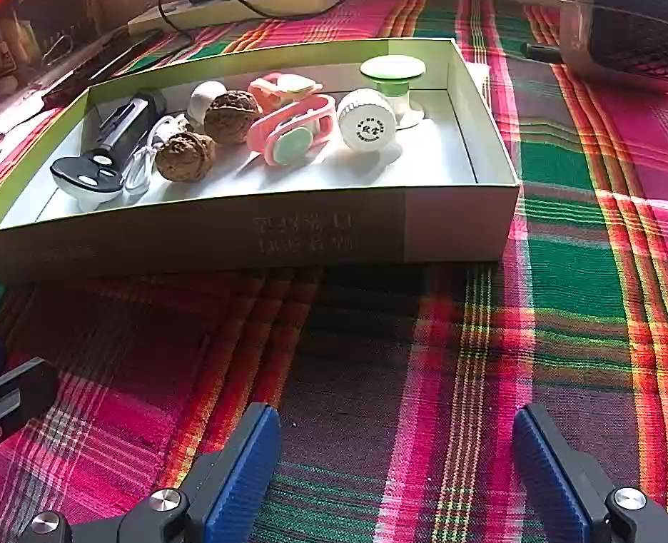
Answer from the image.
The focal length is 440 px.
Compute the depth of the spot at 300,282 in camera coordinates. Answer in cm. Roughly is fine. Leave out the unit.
16
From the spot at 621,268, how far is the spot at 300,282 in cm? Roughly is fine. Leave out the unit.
13
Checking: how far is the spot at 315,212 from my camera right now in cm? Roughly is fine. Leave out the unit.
14
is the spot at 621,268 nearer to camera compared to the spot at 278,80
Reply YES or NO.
YES.
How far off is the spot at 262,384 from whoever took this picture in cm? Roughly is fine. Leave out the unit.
14
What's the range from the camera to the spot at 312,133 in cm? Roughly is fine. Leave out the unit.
22
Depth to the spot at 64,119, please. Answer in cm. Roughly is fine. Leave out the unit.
23
